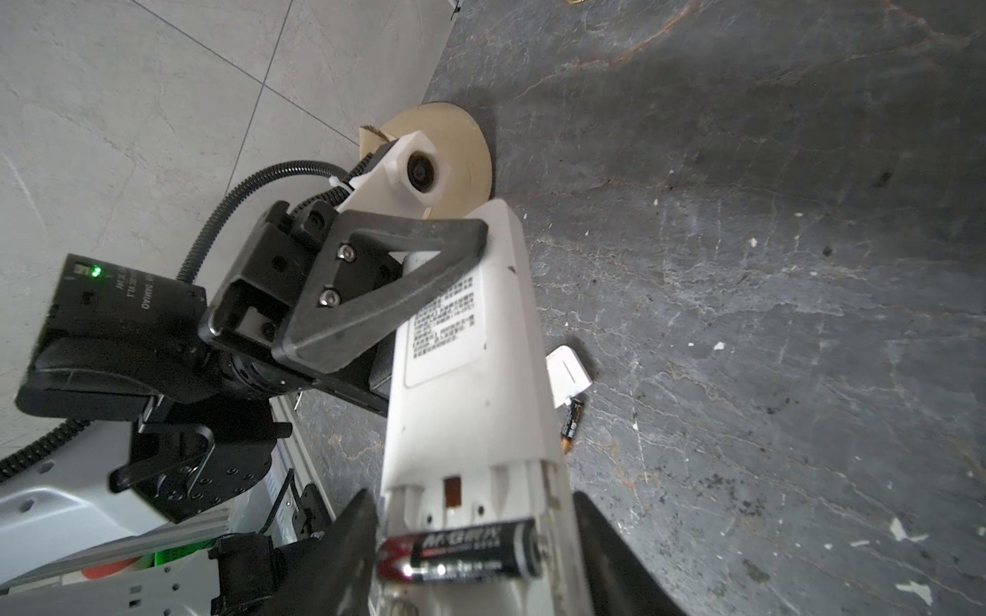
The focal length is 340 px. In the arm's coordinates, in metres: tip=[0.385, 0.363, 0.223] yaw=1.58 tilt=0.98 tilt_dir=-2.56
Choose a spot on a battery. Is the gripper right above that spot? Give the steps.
Battery: pixel (491, 550)
Spot straight below the gripper: (468, 506)
Offset right in the image ≈ 0.017 m
Offset up in the image ≈ -0.004 m
Image right, in the arm's axes = (cos(yaw), sin(yaw)) = (cos(1.58), sin(1.58)) = (-0.009, 1.000)
Image up, in the arm's axes = (-sin(yaw), cos(yaw)) = (-1.000, -0.009)
Move = offset right * image right + offset up * image up = 0.017 * (-0.009, 1.000) + (-0.004) * (-1.000, -0.009) = (0.004, 0.017) m
Goal = tip + move = (0.385, 0.363) + (0.004, 0.017) = (0.389, 0.380) m
Distance to move = sqrt(0.004^2 + 0.017^2) = 0.017 m
Lined up (within 0.02 m)? 0.017 < 0.02, so yes
